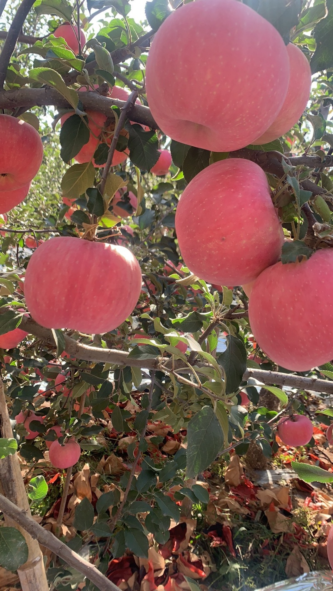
### The green leaf near (203, 441) is how far from the apple branch near (116, 136)?
0.266 metres.

### the depth at the green leaf near (203, 441)?
0.343 metres.

